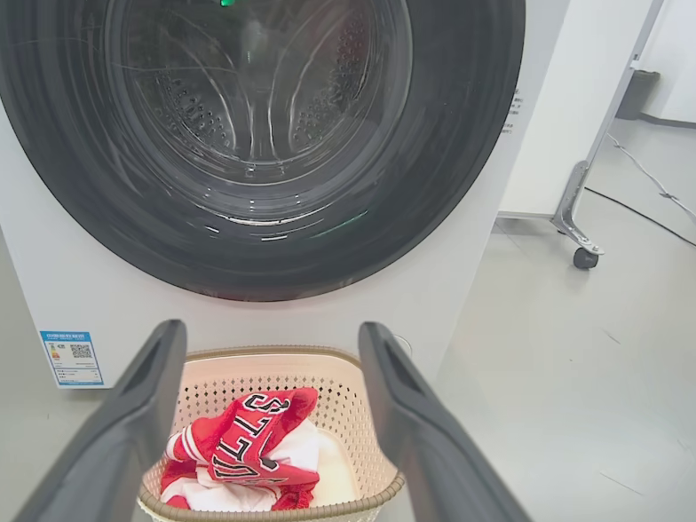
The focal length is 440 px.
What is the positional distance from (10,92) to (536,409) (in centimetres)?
80.9

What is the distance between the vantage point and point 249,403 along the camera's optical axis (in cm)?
45.0

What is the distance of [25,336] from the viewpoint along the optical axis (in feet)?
2.22

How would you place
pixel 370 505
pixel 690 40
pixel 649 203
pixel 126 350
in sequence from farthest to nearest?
pixel 690 40, pixel 649 203, pixel 126 350, pixel 370 505

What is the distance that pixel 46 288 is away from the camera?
483 millimetres

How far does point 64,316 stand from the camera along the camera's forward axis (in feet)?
1.67

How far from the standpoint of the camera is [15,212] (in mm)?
428

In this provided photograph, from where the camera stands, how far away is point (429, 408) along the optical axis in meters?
0.08

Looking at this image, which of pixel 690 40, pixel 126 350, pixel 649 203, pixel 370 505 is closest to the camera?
pixel 370 505

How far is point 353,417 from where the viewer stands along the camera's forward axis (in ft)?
1.86

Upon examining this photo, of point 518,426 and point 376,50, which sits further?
point 518,426

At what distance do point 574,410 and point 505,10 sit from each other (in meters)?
0.62

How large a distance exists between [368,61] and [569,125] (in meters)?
0.86

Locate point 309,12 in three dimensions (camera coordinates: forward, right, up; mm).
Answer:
(426, -37, 242)

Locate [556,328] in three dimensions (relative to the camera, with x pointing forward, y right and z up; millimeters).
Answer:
(941, 410, -137)

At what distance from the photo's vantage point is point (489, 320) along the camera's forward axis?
3.061ft

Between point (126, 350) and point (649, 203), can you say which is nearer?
point (126, 350)

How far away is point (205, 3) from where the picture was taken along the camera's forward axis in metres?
0.40

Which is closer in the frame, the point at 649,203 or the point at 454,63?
the point at 454,63

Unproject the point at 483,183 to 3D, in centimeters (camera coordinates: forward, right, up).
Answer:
(51.4, 14.8, 8.5)

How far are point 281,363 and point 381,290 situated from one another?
158 mm

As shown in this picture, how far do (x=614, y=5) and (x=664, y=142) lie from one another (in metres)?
1.94

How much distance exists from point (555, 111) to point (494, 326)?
553 mm
